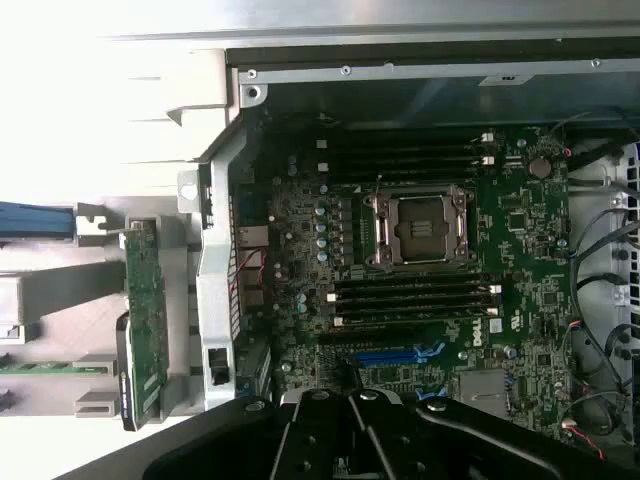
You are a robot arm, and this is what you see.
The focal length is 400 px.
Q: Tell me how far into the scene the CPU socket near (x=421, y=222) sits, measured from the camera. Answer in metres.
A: 0.360 m or so.
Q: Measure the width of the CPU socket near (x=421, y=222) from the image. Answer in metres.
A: Somewhere near 0.084 m.
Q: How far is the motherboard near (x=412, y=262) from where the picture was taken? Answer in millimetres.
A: Close to 359 mm.
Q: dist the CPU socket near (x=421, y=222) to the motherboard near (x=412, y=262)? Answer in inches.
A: Straight line: 1.5 in.
